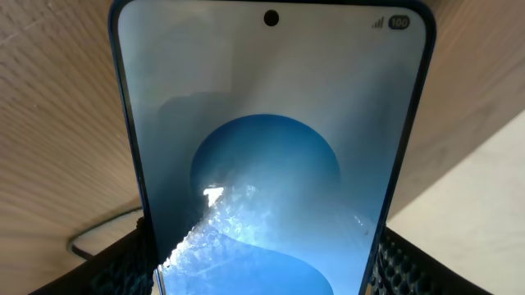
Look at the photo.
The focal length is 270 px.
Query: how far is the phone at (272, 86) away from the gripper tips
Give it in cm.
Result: approx. 5.6 cm
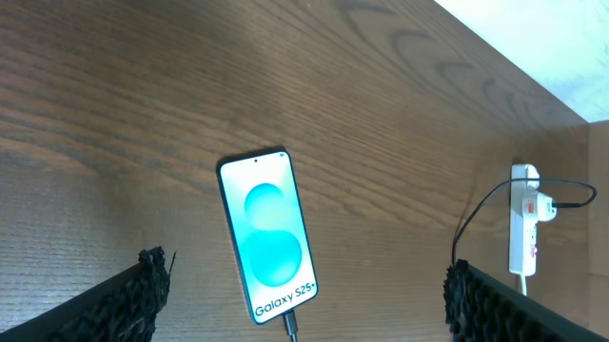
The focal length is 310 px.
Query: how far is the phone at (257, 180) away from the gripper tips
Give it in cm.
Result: approx. 20.5 cm
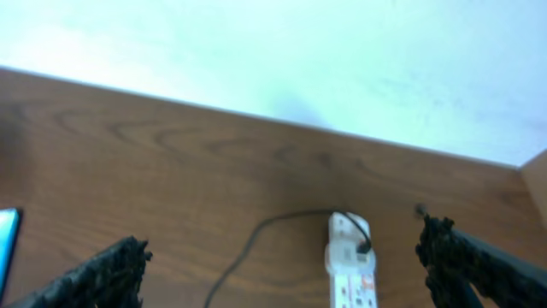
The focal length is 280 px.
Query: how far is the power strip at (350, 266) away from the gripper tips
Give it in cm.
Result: approx. 34.3 cm
